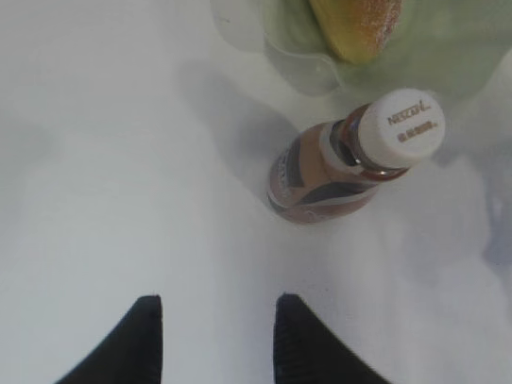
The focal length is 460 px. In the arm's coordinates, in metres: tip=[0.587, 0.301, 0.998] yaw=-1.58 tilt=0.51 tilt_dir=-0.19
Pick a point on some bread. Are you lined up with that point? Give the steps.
Bread: pixel (357, 24)
Where the gripper would land: (182, 288)
Error right in the image ≈ 0.115 m
Error up in the image ≈ 0.184 m
Image right, in the arm's axes = (cos(yaw), sin(yaw)) = (cos(-1.58), sin(-1.58)) = (-0.009, -1.000)
Image up, in the arm's axes = (-sin(yaw), cos(yaw)) = (1.000, -0.009)
Move = error right * image right + error up * image up = 0.115 * (-0.009, -1.000) + 0.184 * (1.000, -0.009) = (0.183, -0.117) m
Goal = tip + move = (0.587, 0.301) + (0.183, -0.117) = (0.770, 0.184) m
Length of the move = sqrt(0.183^2 + (-0.117)^2) = 0.217 m
Lined up (within 0.02 m)? 0.217 >= 0.02, so no
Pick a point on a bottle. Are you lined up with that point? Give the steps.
Bottle: pixel (330, 172)
Where the gripper would land: (182, 288)
Error right in the image ≈ 0.072 m
Error up in the image ≈ 0.067 m
Image right, in the arm's axes = (cos(yaw), sin(yaw)) = (cos(-1.58), sin(-1.58)) = (-0.009, -1.000)
Image up, in the arm's axes = (-sin(yaw), cos(yaw)) = (1.000, -0.009)
Move = error right * image right + error up * image up = 0.072 * (-0.009, -1.000) + 0.067 * (1.000, -0.009) = (0.066, -0.073) m
Goal = tip + move = (0.587, 0.301) + (0.066, -0.073) = (0.653, 0.228) m
Length of the move = sqrt(0.066^2 + (-0.073)^2) = 0.098 m
Lined up (within 0.02 m)? 0.098 >= 0.02, so no
